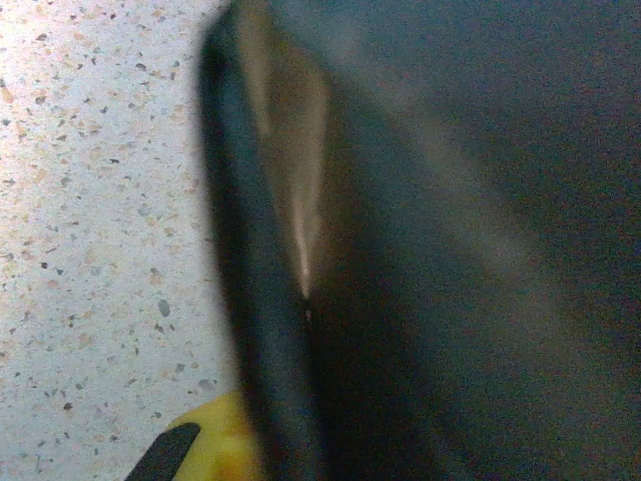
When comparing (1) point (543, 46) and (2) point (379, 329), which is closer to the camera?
(2) point (379, 329)

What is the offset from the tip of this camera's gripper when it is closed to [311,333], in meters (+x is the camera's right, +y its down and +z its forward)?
(-0.004, -0.003, 0.039)

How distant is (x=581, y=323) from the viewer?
0.138 metres

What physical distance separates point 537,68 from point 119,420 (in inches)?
7.81

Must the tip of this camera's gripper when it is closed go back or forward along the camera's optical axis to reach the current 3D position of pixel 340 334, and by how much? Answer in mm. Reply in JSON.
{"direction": "forward", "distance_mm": 40}

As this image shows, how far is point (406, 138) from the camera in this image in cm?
14.7

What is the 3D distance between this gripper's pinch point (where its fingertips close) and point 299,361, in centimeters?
3.9

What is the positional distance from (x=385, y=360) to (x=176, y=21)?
14.4cm

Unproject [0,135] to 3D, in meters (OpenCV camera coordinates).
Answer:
(-0.109, -0.036, 0.132)

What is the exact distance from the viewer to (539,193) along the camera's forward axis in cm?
14.6

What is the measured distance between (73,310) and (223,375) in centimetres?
5.3

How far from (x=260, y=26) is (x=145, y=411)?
0.142m

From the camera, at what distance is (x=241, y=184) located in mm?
137

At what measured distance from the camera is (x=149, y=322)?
127 millimetres

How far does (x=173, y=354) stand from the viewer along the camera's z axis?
0.126 meters

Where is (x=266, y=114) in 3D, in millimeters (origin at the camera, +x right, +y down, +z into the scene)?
(-20, -46, 144)

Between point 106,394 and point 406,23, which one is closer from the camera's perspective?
point 106,394

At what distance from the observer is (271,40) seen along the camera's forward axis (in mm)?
149

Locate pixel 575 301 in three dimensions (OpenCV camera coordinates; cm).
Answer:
(9.2, 2.2, 14.0)

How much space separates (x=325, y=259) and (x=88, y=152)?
9.0 cm

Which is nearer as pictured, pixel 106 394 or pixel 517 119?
pixel 106 394

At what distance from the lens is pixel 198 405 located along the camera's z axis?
0.124m

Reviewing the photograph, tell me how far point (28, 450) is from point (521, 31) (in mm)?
231

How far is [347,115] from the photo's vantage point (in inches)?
5.79

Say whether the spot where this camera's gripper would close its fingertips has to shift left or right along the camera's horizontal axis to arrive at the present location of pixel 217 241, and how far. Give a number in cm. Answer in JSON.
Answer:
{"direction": "left", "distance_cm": 3.6}
